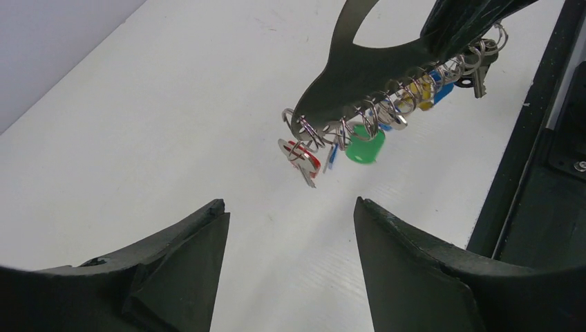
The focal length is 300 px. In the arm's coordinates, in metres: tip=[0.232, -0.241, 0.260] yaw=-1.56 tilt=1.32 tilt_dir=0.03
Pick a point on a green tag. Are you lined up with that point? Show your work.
Green tag: pixel (363, 150)
Where the gripper would land if lowered vertically: (314, 268)
Gap right in the image ≈ 0.071 m
Gap up in the image ≈ 0.154 m
Image right, in the arm's axes = (cos(yaw), sin(yaw)) = (cos(-1.56), sin(-1.56)) = (0.011, -1.000)
Image up, in the arm's axes = (-sin(yaw), cos(yaw)) = (1.000, 0.011)
Move = gap right * image right + gap up * image up = 0.071 * (0.011, -1.000) + 0.154 * (1.000, 0.011) = (0.155, -0.069) m
New position = tip + move = (0.232, -0.241) + (0.155, -0.069) = (0.387, -0.310) m
Length of the move = sqrt(0.155^2 + (-0.069)^2) = 0.170 m
Lined up (within 0.02 m)? 0.170 >= 0.02, so no
